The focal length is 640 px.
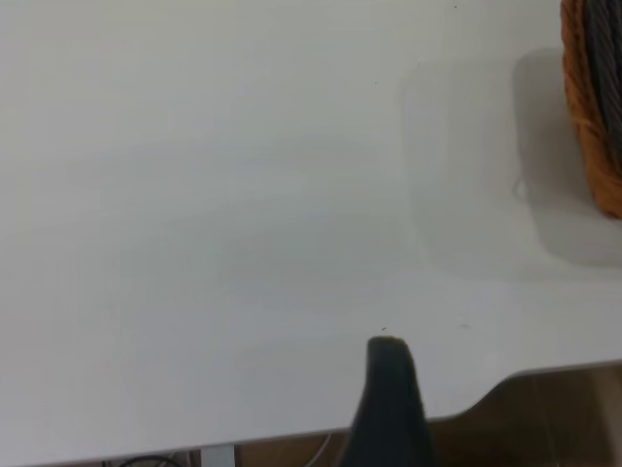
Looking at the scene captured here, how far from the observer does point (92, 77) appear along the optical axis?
1.879ft

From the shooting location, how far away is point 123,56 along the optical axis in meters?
0.582

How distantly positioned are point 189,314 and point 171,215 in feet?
0.279

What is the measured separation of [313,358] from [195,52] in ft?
0.981

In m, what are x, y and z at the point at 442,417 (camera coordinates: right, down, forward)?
(0.091, 0.128, 0.451)

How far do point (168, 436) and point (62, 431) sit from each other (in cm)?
7.3

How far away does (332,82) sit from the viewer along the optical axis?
567mm

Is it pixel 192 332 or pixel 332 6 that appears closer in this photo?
pixel 192 332

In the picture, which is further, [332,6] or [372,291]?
[332,6]

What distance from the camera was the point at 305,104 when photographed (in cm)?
55.7

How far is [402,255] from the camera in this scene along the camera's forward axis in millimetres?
498

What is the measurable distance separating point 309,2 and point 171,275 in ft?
0.957

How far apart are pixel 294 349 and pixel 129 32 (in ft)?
1.094

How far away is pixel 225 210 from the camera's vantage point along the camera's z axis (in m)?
0.517

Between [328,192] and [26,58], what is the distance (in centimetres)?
30.1

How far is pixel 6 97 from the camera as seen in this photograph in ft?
1.854

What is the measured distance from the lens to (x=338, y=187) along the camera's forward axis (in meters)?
0.523

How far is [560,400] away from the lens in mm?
1096

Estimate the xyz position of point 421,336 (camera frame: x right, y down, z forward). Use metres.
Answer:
(0.080, 0.075, 0.471)

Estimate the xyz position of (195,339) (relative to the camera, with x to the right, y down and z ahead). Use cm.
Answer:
(-8.4, 7.8, 47.3)

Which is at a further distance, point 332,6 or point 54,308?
point 332,6
